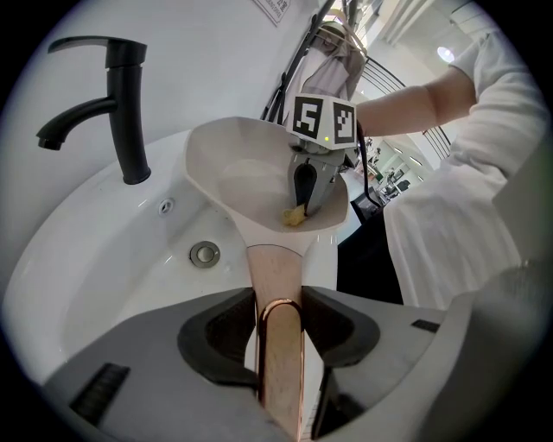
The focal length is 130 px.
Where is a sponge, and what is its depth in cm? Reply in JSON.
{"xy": [295, 216], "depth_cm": 23.2}
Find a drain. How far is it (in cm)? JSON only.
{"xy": [205, 253], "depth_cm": 24.5}
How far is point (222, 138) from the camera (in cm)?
23.7
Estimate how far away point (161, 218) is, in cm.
16.5
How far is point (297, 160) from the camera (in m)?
0.222
